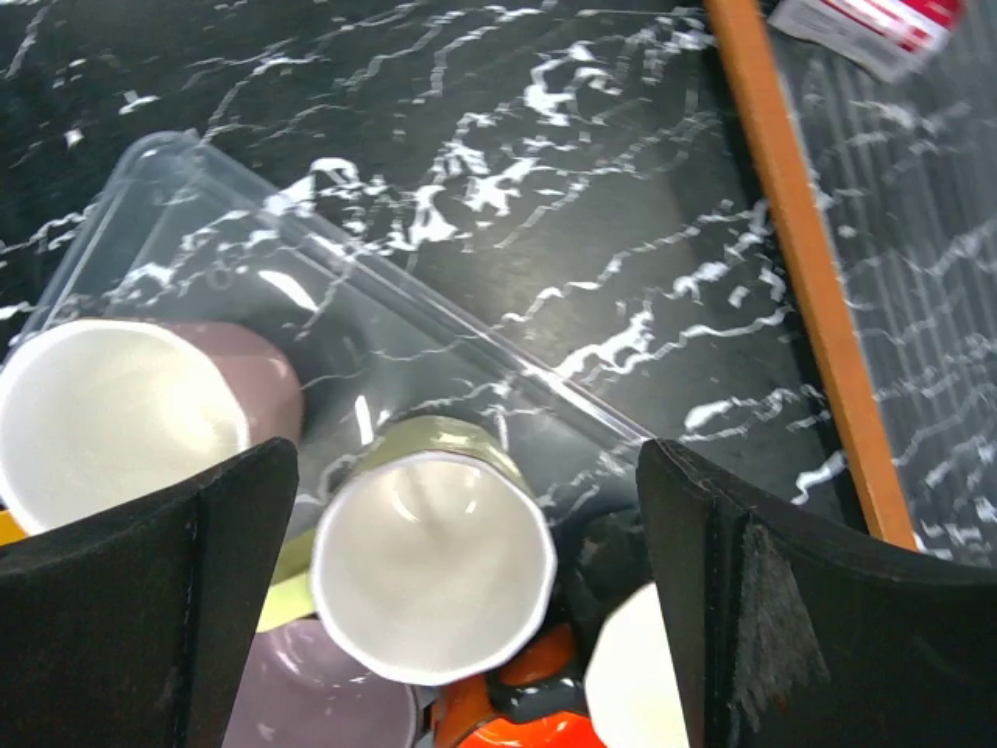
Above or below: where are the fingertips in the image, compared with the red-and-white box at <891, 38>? below
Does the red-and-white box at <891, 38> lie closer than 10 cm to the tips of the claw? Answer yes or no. no
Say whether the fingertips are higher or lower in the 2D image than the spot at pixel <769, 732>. higher
